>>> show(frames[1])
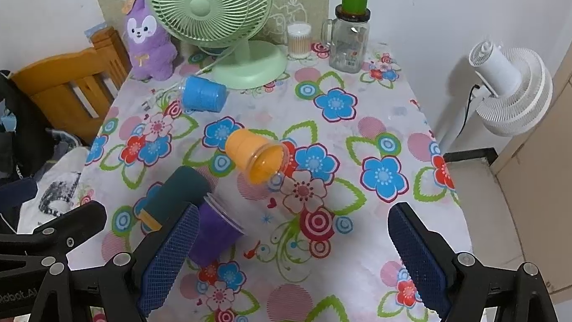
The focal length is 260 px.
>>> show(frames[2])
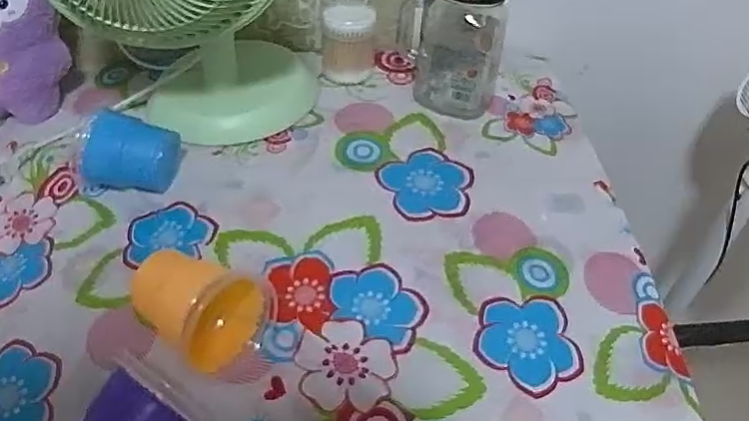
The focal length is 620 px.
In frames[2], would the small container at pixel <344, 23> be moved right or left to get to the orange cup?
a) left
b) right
a)
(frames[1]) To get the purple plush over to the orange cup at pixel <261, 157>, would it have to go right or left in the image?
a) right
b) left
a)
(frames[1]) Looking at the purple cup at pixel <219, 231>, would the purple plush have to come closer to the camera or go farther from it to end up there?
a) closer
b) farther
a)
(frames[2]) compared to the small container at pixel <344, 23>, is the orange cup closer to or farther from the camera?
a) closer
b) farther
a)
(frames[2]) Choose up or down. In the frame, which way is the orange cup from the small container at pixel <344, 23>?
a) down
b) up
a)
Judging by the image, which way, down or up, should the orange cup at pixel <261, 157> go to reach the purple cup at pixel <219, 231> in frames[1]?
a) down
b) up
a)
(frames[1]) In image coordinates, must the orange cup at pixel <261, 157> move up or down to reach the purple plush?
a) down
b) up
b)
